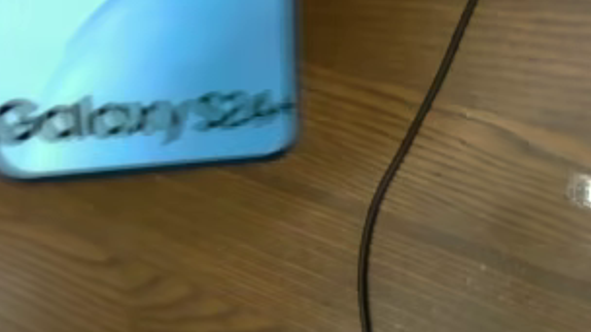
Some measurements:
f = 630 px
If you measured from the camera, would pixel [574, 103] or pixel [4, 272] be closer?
Pixel [574, 103].
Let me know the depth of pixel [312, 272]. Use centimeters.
Approximately 39.4 centimeters.
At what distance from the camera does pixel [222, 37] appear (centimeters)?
Approximately 15.3 centimeters.
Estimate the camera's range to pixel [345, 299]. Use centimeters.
Approximately 38.5 centimeters.
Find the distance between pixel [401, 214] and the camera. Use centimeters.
Approximately 37.3 centimeters.
